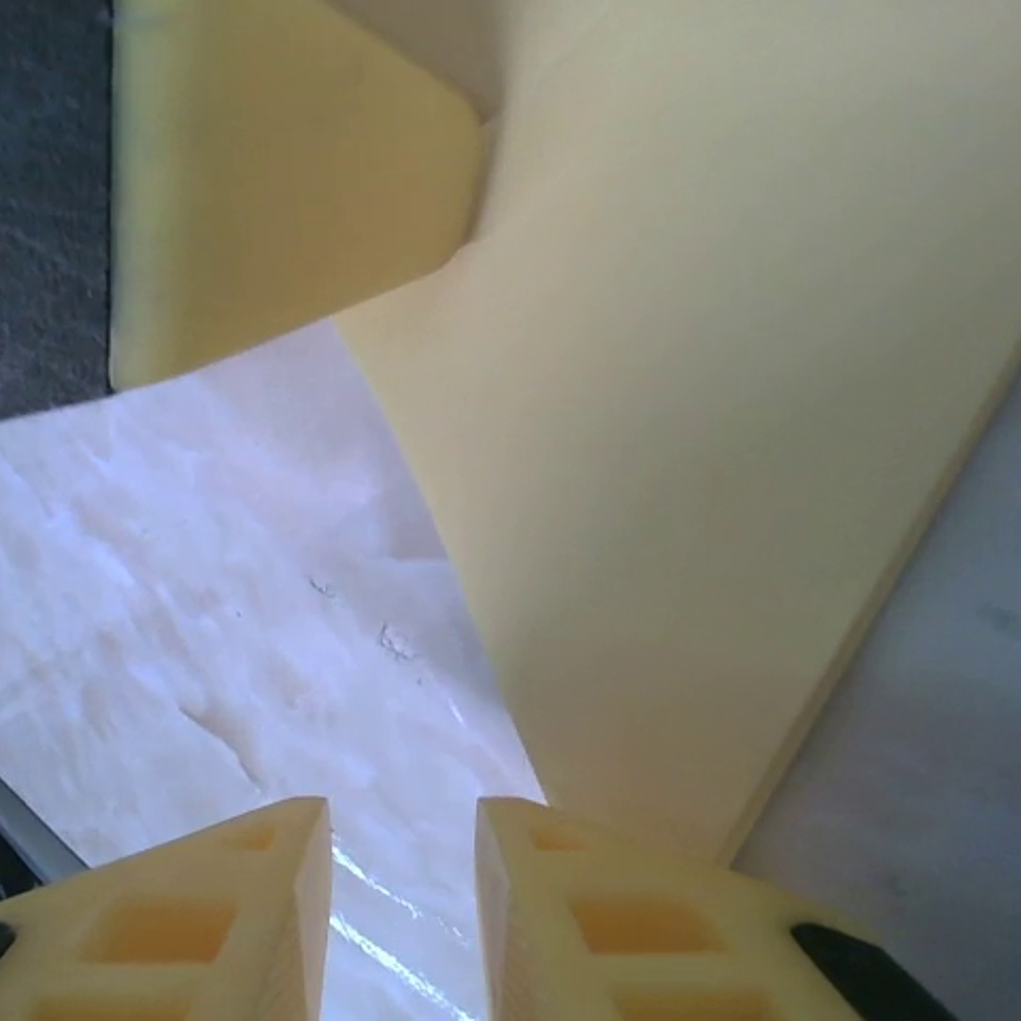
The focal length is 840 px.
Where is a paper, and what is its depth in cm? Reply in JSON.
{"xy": [741, 424], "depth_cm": 7.4}
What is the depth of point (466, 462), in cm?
9.8
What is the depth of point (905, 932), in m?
0.08
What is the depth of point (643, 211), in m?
0.07
